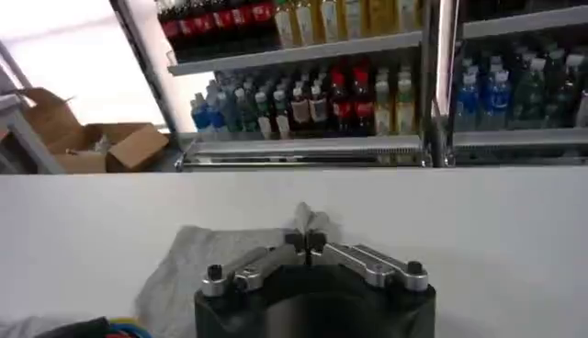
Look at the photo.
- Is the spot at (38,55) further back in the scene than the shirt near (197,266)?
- Yes.
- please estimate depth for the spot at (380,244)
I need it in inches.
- Approx. 8.2 in.
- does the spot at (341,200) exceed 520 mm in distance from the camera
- No.
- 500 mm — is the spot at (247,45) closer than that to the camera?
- No.
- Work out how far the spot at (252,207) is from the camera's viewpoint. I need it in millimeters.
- Approx. 270 mm.
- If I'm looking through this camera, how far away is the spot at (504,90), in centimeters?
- Approx. 86.1 cm.
